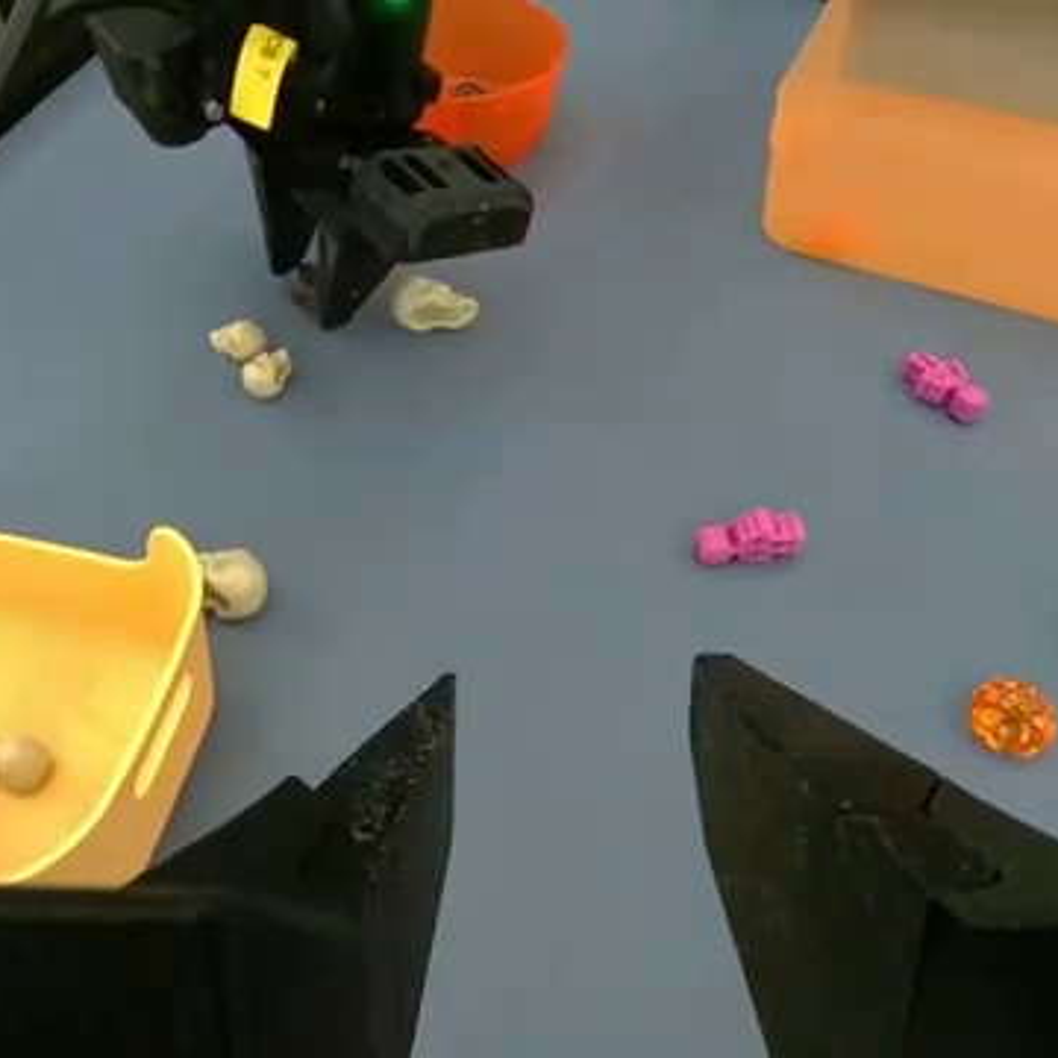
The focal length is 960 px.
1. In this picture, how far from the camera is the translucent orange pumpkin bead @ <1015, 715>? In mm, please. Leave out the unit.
279
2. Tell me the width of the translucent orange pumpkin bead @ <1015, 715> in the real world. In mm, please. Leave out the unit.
24
